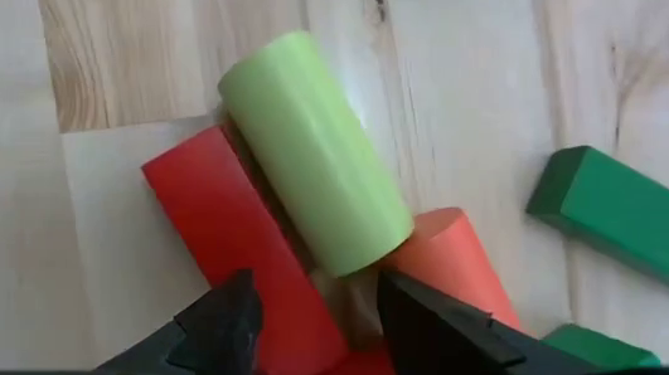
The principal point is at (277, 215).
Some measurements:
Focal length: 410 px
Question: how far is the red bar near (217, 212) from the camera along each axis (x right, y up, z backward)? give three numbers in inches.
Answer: -0.7, 0.0, -4.3

